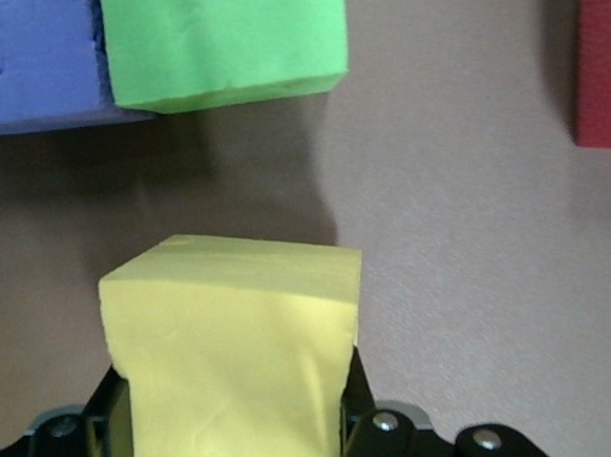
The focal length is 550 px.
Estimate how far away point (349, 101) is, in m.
0.20
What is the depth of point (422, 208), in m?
0.20
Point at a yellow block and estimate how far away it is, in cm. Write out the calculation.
Location: (232, 333)
Opposite edges: (120, 372), (346, 372)
Apparent size = 346 - 120 = 226 px
Physical size ≈ 5.6 cm
Depth = focal length · physical size / apparent size = 550 · 5.6 / 226 = 13.6 cm
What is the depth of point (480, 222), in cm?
19.9
